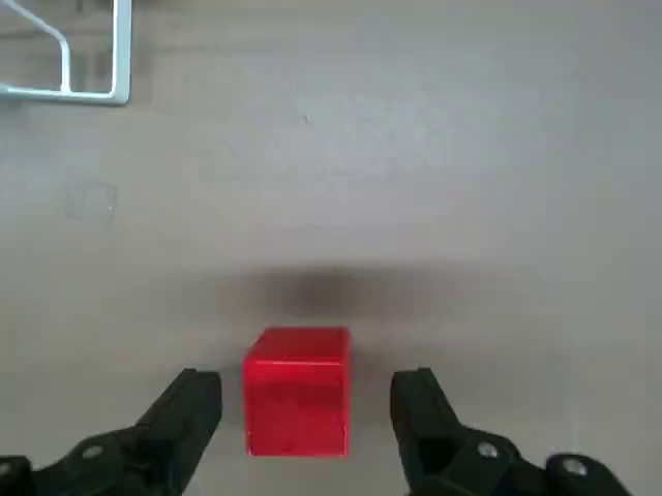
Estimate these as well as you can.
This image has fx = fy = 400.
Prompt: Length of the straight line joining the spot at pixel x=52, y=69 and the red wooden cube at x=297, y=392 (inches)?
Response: 8.6 inches

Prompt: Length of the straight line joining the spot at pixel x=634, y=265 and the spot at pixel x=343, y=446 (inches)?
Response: 7.3 inches

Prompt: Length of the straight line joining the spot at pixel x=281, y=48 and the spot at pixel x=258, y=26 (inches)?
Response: 0.7 inches

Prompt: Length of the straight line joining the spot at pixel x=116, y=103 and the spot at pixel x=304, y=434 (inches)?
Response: 7.9 inches

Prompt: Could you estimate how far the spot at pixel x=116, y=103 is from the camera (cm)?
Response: 22.0 centimeters

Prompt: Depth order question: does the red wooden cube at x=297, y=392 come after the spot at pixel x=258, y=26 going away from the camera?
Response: nope

